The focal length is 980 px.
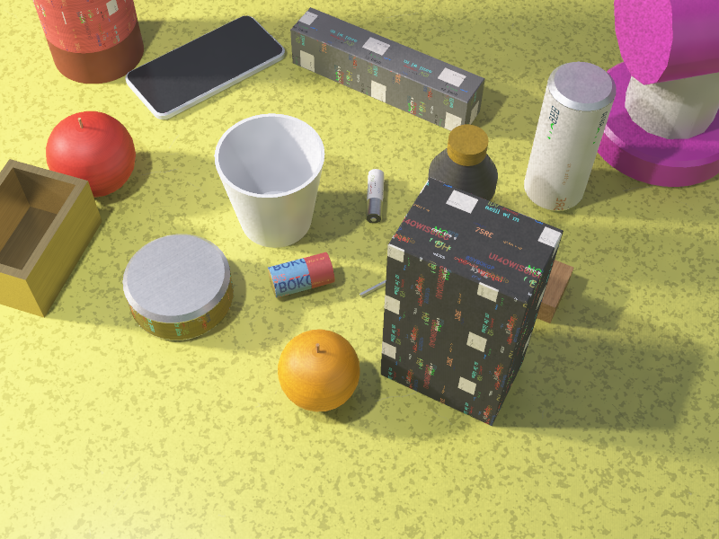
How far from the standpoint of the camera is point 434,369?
715 mm

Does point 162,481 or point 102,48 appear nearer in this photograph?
point 162,481

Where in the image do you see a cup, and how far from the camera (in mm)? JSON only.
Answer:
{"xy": [270, 170], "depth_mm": 843}

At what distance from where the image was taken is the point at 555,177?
32.12 inches

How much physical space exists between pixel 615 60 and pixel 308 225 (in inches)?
14.30

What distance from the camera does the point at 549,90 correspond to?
29.88 inches

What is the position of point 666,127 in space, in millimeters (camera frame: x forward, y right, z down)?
(848, 267, -124)

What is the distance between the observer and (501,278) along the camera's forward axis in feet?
1.983

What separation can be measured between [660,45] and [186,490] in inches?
19.42

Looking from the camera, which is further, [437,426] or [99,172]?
[99,172]

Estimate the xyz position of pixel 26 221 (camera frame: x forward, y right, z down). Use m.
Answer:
(0.841, -0.287, -0.041)

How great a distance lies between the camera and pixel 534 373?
2.517ft

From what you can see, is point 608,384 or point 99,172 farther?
point 99,172

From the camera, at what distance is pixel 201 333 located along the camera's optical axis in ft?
2.551

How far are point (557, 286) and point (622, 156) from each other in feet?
0.512

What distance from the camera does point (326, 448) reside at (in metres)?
0.730

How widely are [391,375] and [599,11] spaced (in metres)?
0.479

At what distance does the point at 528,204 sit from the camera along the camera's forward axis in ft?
2.824
